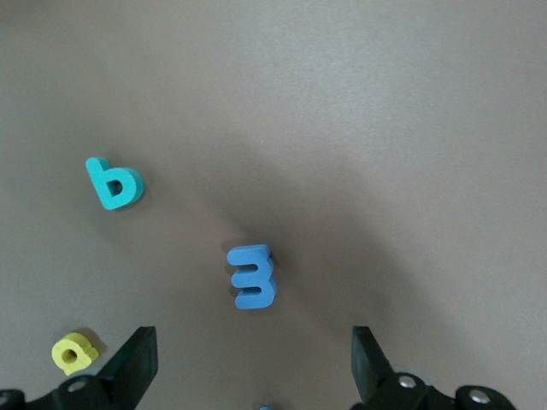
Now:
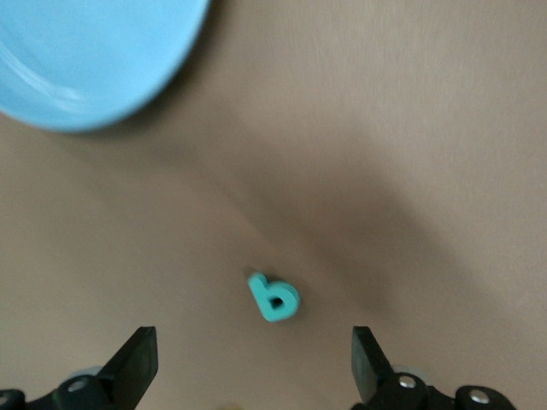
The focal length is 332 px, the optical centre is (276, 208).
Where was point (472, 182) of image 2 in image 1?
[309, 50]
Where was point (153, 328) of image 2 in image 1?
on the gripper
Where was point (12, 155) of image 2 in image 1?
out of view
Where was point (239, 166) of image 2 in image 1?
[79, 35]
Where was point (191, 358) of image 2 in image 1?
[34, 267]
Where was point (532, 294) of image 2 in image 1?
[372, 173]
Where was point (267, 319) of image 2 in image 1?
[108, 209]
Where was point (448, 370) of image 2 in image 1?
[297, 265]
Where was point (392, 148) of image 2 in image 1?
[231, 13]
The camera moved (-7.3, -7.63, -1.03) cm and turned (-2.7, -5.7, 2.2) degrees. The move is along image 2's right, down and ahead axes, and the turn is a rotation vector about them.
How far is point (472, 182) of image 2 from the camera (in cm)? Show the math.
Same point in image 1: (309, 50)
Lens distortion: small
With the camera's turn undone = (309, 50) rotated by (2.7, 5.7, -2.2) degrees = (337, 26)
Shift in y = 26 - 182 = -156 px
Pixels from centre = 26 - 208 = -182 px
Depth = (focal length · move down - pixels from centre · move ahead) / shift = (332 · (-7.63) - (-182) · (-1.03)) / (-156) = (-2533.16 - 187.46) / (-156) = -2720.62 / (-156) = 17.4 cm
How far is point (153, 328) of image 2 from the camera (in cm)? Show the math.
Same point in image 1: it moves with the camera, so can't triangulate
Depth by eye ≈ 14.9 cm
